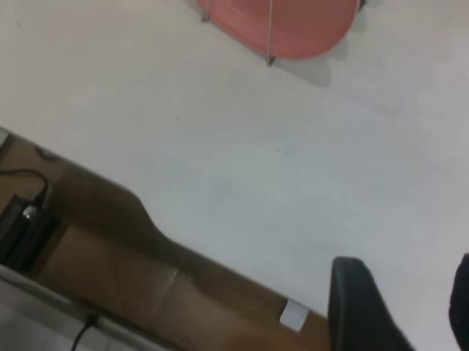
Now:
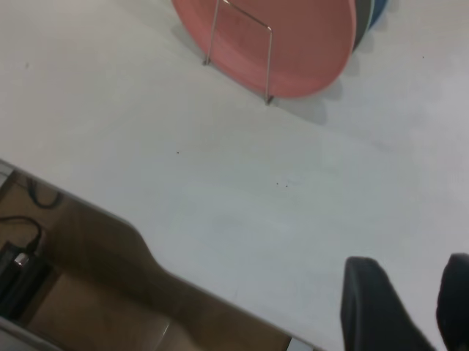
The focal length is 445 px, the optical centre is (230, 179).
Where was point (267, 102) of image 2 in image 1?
[269, 63]
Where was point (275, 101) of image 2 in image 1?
[277, 62]
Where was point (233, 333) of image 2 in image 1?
[237, 282]
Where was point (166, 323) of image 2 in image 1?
[173, 272]
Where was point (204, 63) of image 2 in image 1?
[203, 20]
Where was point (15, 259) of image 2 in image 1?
[23, 212]
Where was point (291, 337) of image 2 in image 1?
[287, 299]
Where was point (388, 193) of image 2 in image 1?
[391, 159]
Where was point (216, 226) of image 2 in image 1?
[216, 193]
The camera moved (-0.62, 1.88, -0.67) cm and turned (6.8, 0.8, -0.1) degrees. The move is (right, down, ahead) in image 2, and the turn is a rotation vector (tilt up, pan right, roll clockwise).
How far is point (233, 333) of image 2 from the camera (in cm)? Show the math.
Match in image 1: (237, 282)
Lens distortion: small
Corrected for the turn = (237, 282) rotated by (-6.8, -0.8, 0.1) degrees = (231, 339)
Disparity in y = 339 - 333 = 6 px, too small to triangulate
Depth by eye: about 121.6 cm
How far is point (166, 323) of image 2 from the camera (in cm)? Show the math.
Match in image 1: (173, 272)
Lens distortion: small
Corrected for the turn = (173, 272) rotated by (-6.8, -0.8, 0.1) degrees = (164, 329)
Disparity in y = 329 - 323 = 6 px, too small to triangulate
Depth by eye: about 122.0 cm
